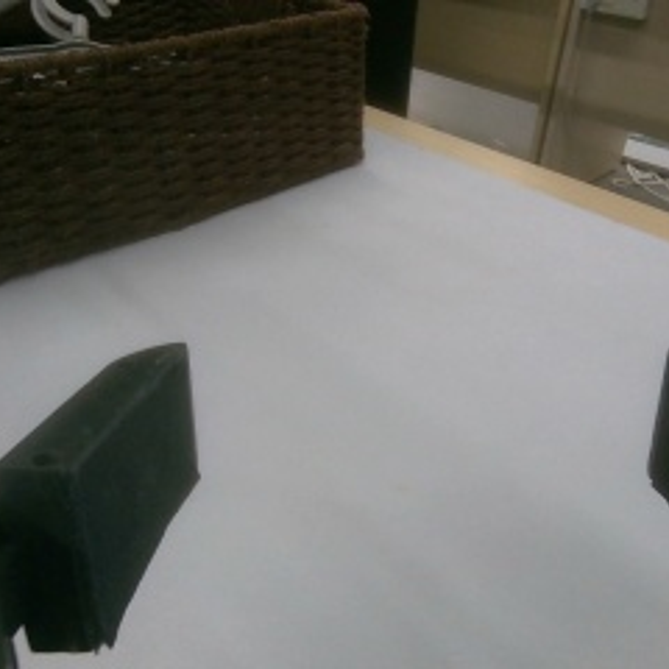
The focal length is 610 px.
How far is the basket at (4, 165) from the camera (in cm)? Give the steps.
True span ~ 11.7 cm
Edges: (55, 55), (112, 247)
Apparent span = sqrt((112 - 55)**2 + (247 - 55)**2) = 200 px
Distance from the camera = focal length * true span / apparent span = 610 * 11.7 / 200 = 35.7 cm
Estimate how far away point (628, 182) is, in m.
2.174
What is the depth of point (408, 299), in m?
0.370
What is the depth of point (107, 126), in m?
0.365
